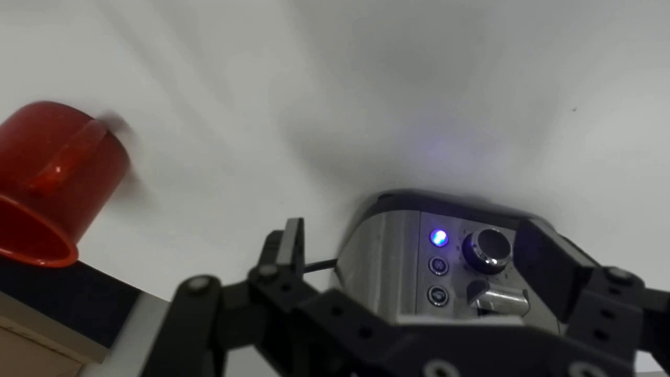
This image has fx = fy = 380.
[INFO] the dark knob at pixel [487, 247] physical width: 2.6 cm
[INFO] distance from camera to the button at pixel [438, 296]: 21.3 cm
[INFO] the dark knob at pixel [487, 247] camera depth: 21.8 cm
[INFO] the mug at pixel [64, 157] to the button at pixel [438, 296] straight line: 23.6 cm
